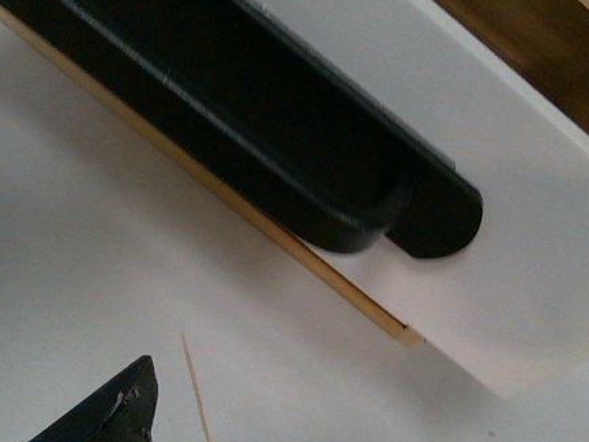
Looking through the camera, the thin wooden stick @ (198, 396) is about 249 mm away.
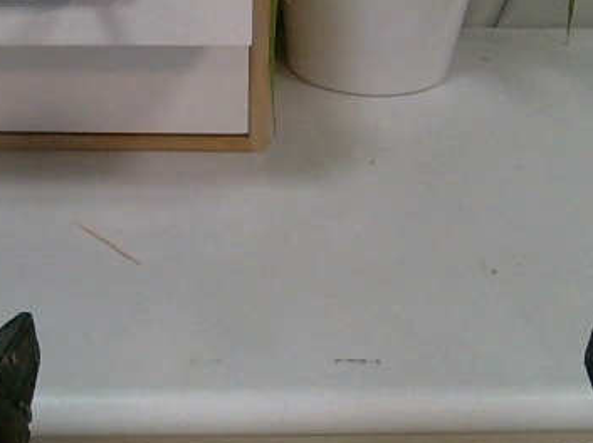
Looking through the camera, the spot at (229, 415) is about 283 mm away.
